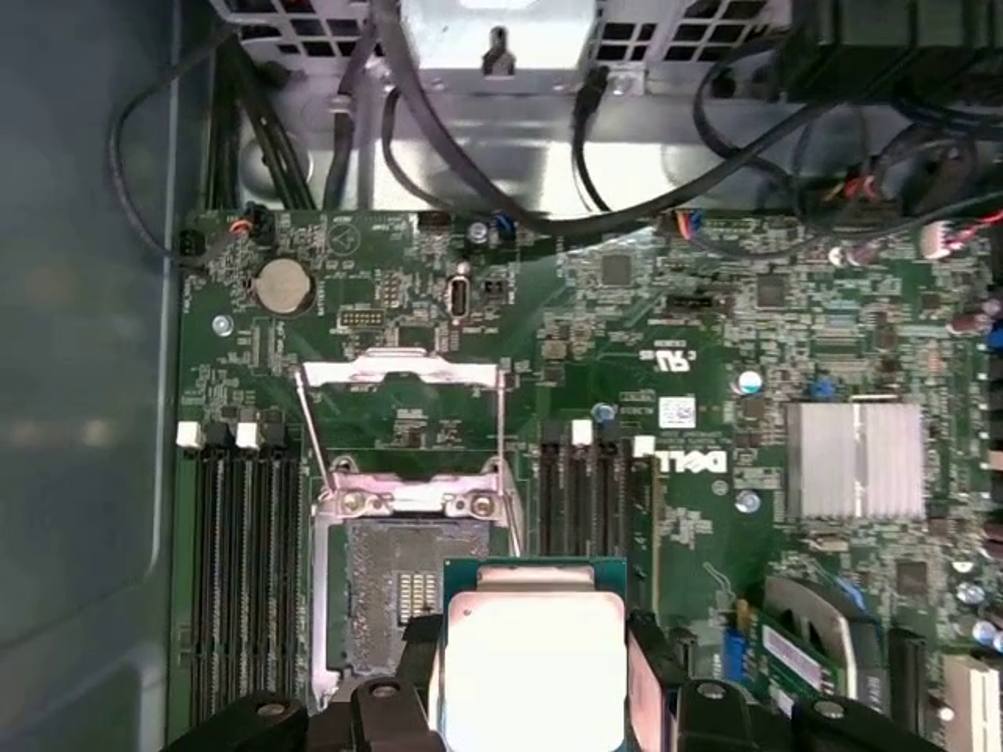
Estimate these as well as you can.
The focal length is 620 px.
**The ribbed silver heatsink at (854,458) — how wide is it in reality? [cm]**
About 4.8 cm, judging by the image.

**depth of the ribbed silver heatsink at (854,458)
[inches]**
Estimated at 8.6 in.

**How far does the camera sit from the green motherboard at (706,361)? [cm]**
Maybe 23.1 cm.

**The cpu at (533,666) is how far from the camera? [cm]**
14.5 cm.

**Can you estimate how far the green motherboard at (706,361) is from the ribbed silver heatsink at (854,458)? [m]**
Just about 0.061 m.

